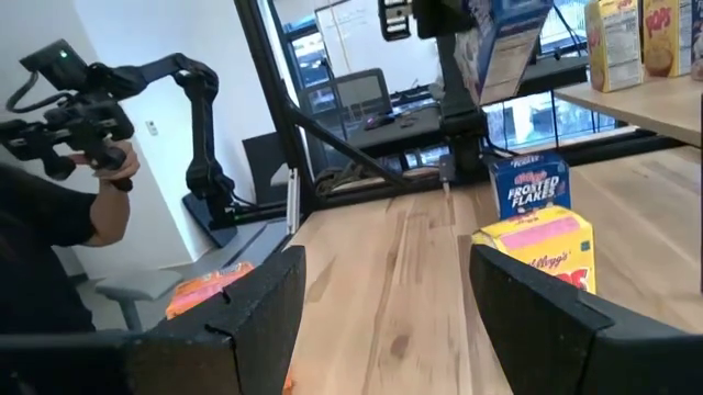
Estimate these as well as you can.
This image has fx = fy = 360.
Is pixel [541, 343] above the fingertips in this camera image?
Nope.
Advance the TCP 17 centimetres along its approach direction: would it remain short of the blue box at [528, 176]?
yep
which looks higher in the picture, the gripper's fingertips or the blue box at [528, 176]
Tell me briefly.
The blue box at [528, 176] is higher in the picture.
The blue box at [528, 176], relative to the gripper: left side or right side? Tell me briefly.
right
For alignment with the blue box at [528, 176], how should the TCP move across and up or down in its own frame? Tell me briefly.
Shift 17.1 centimetres to the right and 5.6 centimetres down.
